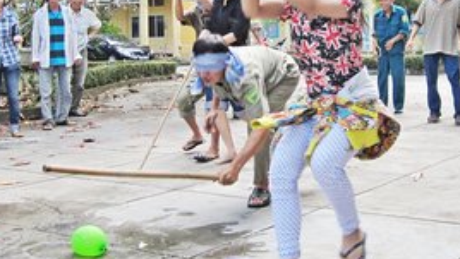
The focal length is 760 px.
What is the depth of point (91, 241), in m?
3.88
